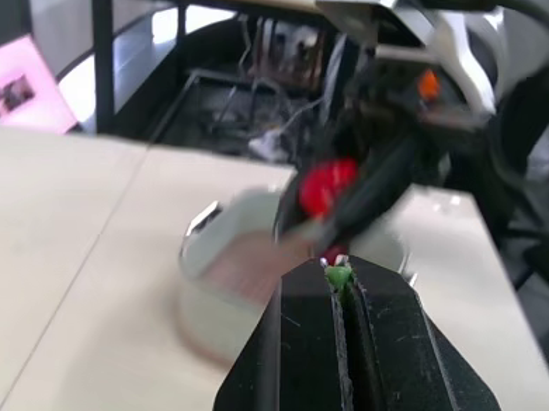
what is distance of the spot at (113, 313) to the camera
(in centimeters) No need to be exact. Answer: Estimated at 42 centimeters.
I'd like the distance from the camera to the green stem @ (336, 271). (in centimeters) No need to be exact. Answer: It's 9 centimeters away.
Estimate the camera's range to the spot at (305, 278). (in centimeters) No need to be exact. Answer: That's 8 centimeters.
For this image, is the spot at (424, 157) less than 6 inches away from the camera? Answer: no
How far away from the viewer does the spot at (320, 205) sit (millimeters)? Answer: Somewhere near 261 millimeters.
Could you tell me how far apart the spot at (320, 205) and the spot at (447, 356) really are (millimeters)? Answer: About 194 millimeters.
